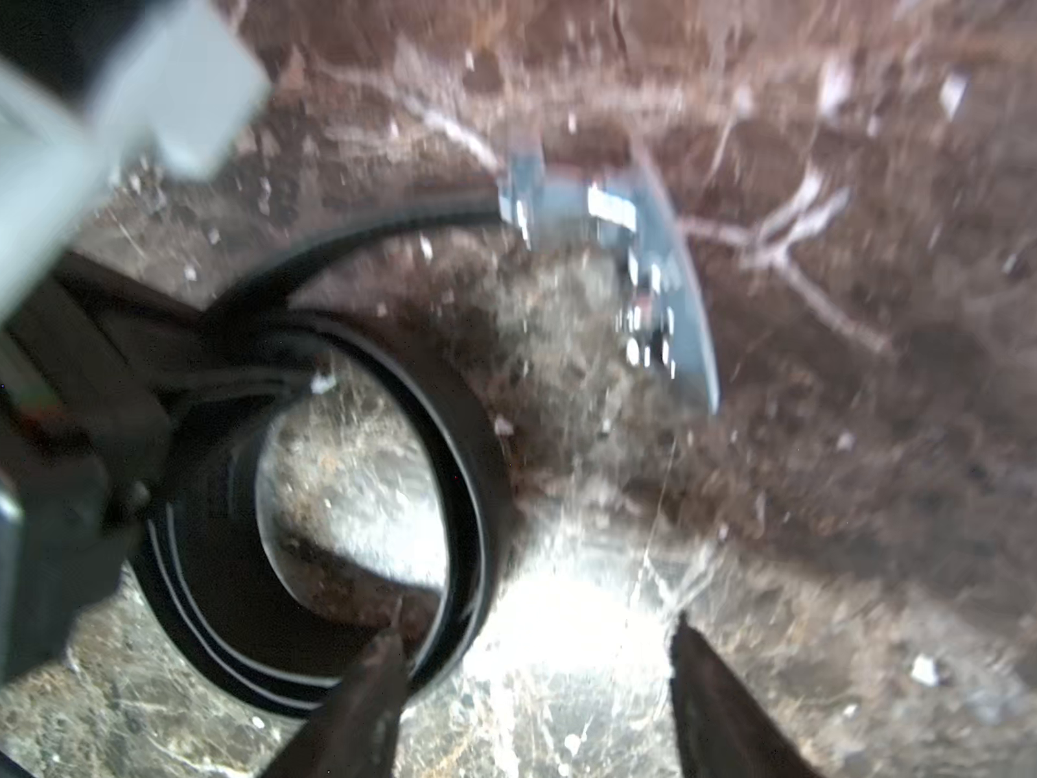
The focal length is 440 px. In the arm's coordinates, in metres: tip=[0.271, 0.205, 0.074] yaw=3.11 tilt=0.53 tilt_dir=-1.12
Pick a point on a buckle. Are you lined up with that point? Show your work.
Buckle: pixel (644, 270)
Where the gripper would land: (582, 551)
Offset right in the picture ≈ 0.021 m
Offset up in the picture ≈ 0.092 m
Picture right, in the arm's axes = (cos(yaw), sin(yaw)) = (cos(3.11), sin(3.11)) = (-1.000, 0.032)
Picture up, in the arm's axes = (-sin(yaw), cos(yaw)) = (-0.032, -1.000)
Move = offset right · picture right + offset up · picture up = 0.021 · (-1.000, 0.032) + 0.092 · (-0.032, -1.000) = (-0.024, -0.091) m
Goal = tip + move = (0.271, 0.205) + (-0.024, -0.091) = (0.247, 0.114) m
Length of the move = √((-0.024)² + (-0.091)²) = 0.094 m
Lined up (within 0.02 m)? 0.094 ≥ 0.02, so no
